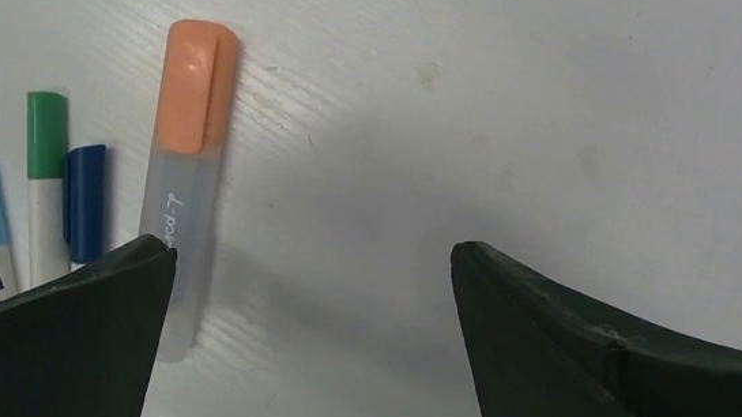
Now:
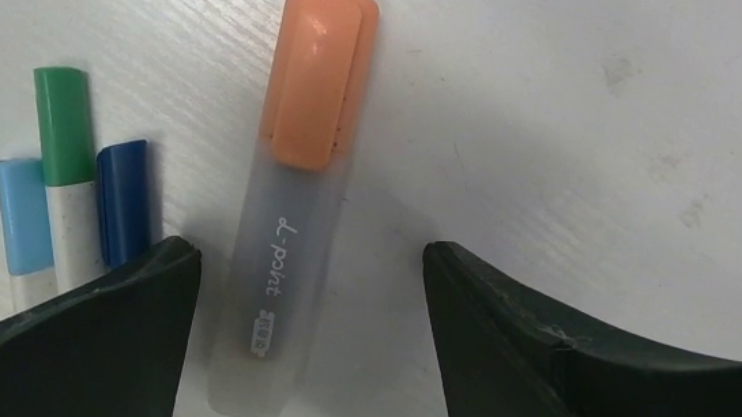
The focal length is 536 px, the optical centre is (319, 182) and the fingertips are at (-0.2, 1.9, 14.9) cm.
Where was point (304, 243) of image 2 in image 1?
[190, 214]
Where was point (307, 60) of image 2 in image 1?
[183, 76]
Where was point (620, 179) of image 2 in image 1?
[443, 154]
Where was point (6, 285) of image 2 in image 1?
out of view
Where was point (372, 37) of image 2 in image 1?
[235, 58]
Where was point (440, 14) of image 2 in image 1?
[287, 39]
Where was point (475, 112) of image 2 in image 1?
[322, 109]
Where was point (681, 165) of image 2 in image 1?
[489, 142]
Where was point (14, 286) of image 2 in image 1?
out of view
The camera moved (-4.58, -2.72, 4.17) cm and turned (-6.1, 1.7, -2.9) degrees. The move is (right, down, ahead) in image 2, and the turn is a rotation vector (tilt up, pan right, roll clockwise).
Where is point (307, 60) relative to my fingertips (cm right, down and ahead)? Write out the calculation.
Match in image 1: (183, 76)
Lens distortion: small
Corrected for the turn = (183, 76) rotated by (6.1, -1.7, 2.9) degrees = (169, 7)
Parallax in x = 169 − 307 = -138 px
Pixels from centre = 169 − 319 = -150 px
Depth = (focal length × move right − pixels from centre × move ahead) ÷ parallax = (536 × (-4.58) − (-150) × 4.17) ÷ (-138) = (-2454.88 − (-625.5)) ÷ (-138) = -1829.38 ÷ (-138) = 13.3 cm
Right of the camera = (x − centre x) × depth ÷ focal length = (307 − 319) × 13.3 ÷ 536 = -0.3 cm
Down from the camera = (y − centre y) × depth ÷ focal length = (60 − 182) × 13.3 ÷ 536 = -3.0 cm
From the fingertips = (right, down, depth) − fingertips = (-0.3, -3.0, 13.3) − (-0.2, 1.9, 14.9) = (-0.1, -4.9, -1.6) cm
If I closed now, would that point be between the fingertips? no
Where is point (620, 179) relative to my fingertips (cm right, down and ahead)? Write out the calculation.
Match in image 1: (443, 154)
Lens distortion: small
Corrected for the turn = (443, 154) rotated by (6.1, -1.7, 2.9) degrees = (430, 103)
Parallax in x = 430 − 620 = -190 px
Pixels from centre = 430 − 319 = 111 px
Depth = (focal length × move right − pixels from centre × move ahead) ÷ parallax = (536 × (-4.58) − 111 × 4.17) ÷ (-190) = (-2454.88 − 462.87) ÷ (-190) = -2917.75 ÷ (-190) = 15.4 cm
Right of the camera = (x − centre x) × depth ÷ focal length = (620 − 319) × 15.4 ÷ 536 = 8.6 cm
Down from the camera = (y − centre y) × depth ÷ focal length = (179 − 182) × 15.4 ÷ 536 = -0.1 cm
From the fingertips = (right, down, depth) − fingertips = (8.6, -0.1, 15.4) − (-0.2, 1.9, 14.9) = (8.8, -2.0, 0.5) cm
If I closed now, would that point be between the fingertips? no
